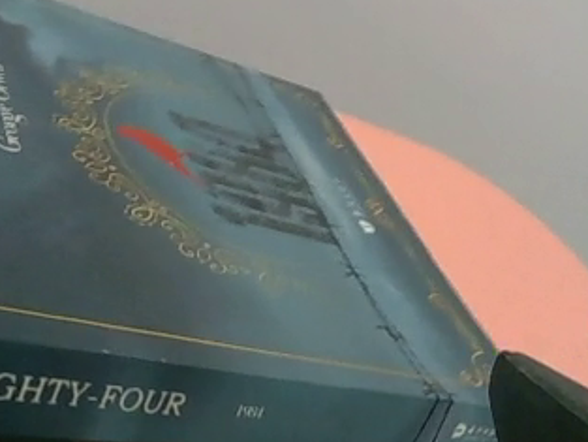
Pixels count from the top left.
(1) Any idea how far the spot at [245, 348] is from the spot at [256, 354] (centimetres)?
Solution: 0.2cm
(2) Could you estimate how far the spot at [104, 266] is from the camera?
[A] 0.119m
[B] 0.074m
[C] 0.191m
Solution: [A]
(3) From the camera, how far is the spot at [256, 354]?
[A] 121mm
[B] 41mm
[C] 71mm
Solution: [A]
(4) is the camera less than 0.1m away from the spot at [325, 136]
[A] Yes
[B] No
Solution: [B]
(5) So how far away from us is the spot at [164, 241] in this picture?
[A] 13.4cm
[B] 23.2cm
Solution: [A]
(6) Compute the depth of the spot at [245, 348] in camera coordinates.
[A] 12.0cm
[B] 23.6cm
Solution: [A]
